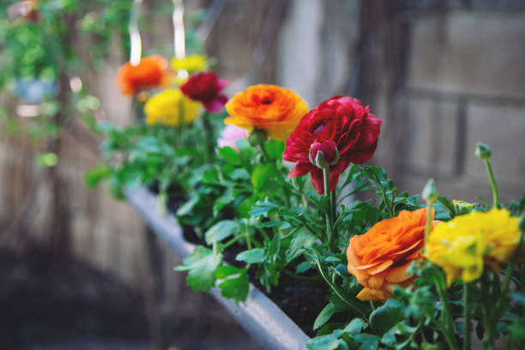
* **distance from camera to the red ranunculus bloom seen at [337, 130] (centimeters):** 72.0
* **longest side of the orange ranunculus bloom seen at [387, 254] (centimeters):** 8.8
* **longer object the red ranunculus bloom seen at [337, 130] vs the yellow bloom cluster seen at [473, 244]:** red ranunculus bloom
